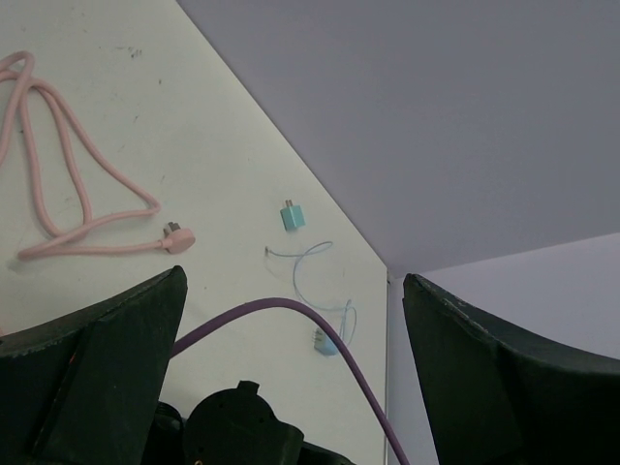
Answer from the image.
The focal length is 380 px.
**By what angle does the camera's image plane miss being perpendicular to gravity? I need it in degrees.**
60

